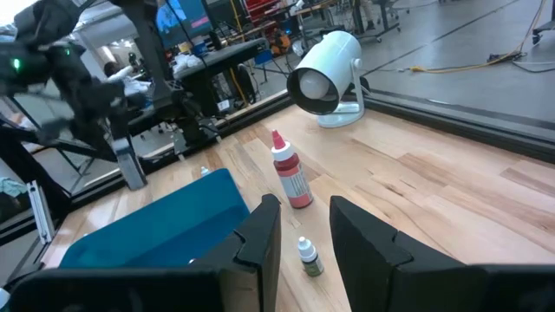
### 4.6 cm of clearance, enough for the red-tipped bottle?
Yes.

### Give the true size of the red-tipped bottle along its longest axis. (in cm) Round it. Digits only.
12

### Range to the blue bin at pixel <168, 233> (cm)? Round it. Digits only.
45

